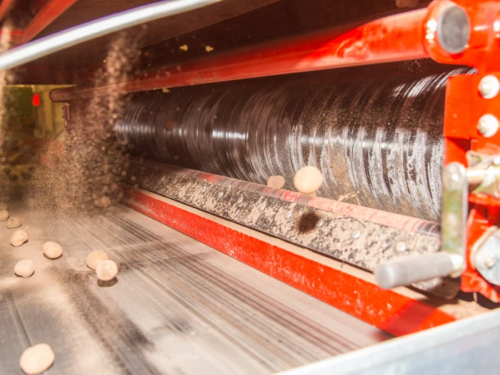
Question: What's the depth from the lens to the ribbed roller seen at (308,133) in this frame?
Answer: It's roughly 1.552 metres from the lens.

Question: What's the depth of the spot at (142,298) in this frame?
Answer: It's roughly 1.401 metres from the lens.

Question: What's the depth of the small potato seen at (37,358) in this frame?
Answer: It's roughly 1.116 metres from the lens.

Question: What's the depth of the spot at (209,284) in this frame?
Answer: It's roughly 1.461 metres from the lens.

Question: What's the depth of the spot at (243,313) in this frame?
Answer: It's roughly 1.309 metres from the lens.

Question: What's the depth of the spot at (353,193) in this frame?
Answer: It's roughly 1.471 metres from the lens.

